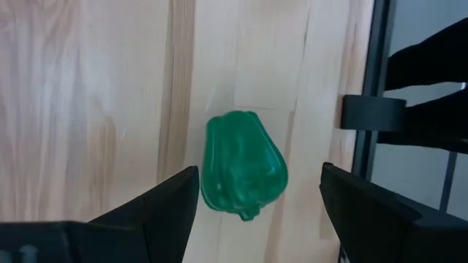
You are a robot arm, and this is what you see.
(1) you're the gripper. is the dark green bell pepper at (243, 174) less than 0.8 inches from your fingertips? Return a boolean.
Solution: True
